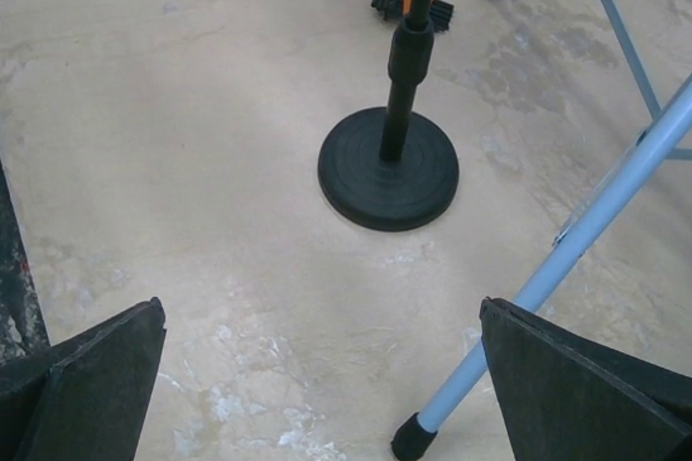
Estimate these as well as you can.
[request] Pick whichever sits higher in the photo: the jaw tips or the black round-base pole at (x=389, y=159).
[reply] The black round-base pole at (x=389, y=159) is higher in the photo.
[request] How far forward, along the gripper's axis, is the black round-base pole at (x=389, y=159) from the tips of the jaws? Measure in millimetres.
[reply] 232 millimetres.
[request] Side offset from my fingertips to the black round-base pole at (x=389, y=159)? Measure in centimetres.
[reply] My estimate is 5.0 centimetres right.
